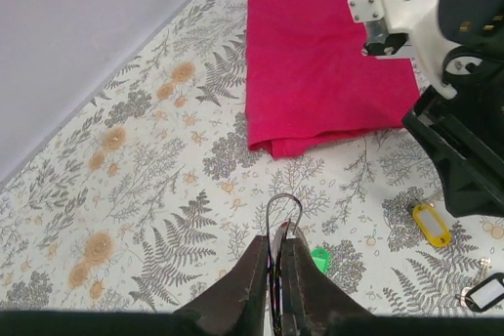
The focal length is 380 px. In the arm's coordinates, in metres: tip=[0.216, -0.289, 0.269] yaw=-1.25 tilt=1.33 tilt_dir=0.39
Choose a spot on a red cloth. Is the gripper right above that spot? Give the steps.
Red cloth: at (314, 91)
Going straight down, the gripper lands at: (342, 326)
Gap right in the image ≈ -0.014 m
Gap up in the image ≈ 0.273 m
Image right, in the arm's axes = (cos(yaw), sin(yaw)) = (cos(-1.25), sin(-1.25)) = (0.315, -0.949)
Image up, in the arm's axes = (-sin(yaw), cos(yaw)) = (0.949, 0.315)
Move = gap right × image right + gap up × image up = -0.014 × (0.315, -0.949) + 0.273 × (0.949, 0.315) = (0.255, 0.099) m
New position = tip + move = (0.216, -0.289) + (0.255, 0.099) = (0.471, -0.190) m
Length of the move = √(0.255² + 0.099²) = 0.274 m
Lined up (within 0.02 m)? 0.274 ≥ 0.02, so no
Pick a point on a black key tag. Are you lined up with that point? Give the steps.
Black key tag: at (487, 293)
Going straight down, the gripper lands at: (342, 326)
Gap right in the image ≈ 0.137 m
Gap up in the image ≈ 0.024 m
Image right, in the arm's axes = (cos(yaw), sin(yaw)) = (cos(-1.25), sin(-1.25)) = (0.315, -0.949)
Image up, in the arm's axes = (-sin(yaw), cos(yaw)) = (0.949, 0.315)
Move = gap right × image right + gap up × image up = 0.137 × (0.315, -0.949) + 0.024 × (0.949, 0.315) = (0.066, -0.122) m
New position = tip + move = (0.216, -0.289) + (0.066, -0.122) = (0.282, -0.411) m
Length of the move = √(0.066² + (-0.122)²) = 0.139 m
Lined up (within 0.02 m)? 0.139 ≥ 0.02, so no
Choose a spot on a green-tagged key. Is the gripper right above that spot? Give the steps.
Green-tagged key: at (324, 256)
Going straight down, the gripper lands at: (342, 326)
Gap right in the image ≈ -0.014 m
Gap up in the image ≈ 0.072 m
Image right, in the arm's axes = (cos(yaw), sin(yaw)) = (cos(-1.25), sin(-1.25)) = (0.315, -0.949)
Image up, in the arm's axes = (-sin(yaw), cos(yaw)) = (0.949, 0.315)
Move = gap right × image right + gap up × image up = -0.014 × (0.315, -0.949) + 0.072 × (0.949, 0.315) = (0.064, 0.036) m
New position = tip + move = (0.216, -0.289) + (0.064, 0.036) = (0.280, -0.253) m
Length of the move = √(0.064² + 0.036²) = 0.073 m
Lined up (within 0.02 m)? 0.073 ≥ 0.02, so no
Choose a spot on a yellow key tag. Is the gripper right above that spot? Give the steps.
Yellow key tag: at (433, 228)
Going straight down, the gripper lands at: (342, 326)
Gap right in the image ≈ 0.099 m
Gap up in the image ≈ 0.091 m
Image right, in the arm's axes = (cos(yaw), sin(yaw)) = (cos(-1.25), sin(-1.25)) = (0.315, -0.949)
Image up, in the arm's axes = (-sin(yaw), cos(yaw)) = (0.949, 0.315)
Move = gap right × image right + gap up × image up = 0.099 × (0.315, -0.949) + 0.091 × (0.949, 0.315) = (0.118, -0.065) m
New position = tip + move = (0.216, -0.289) + (0.118, -0.065) = (0.334, -0.354) m
Length of the move = √(0.118² + (-0.065)²) = 0.135 m
Lined up (within 0.02 m)? 0.135 ≥ 0.02, so no
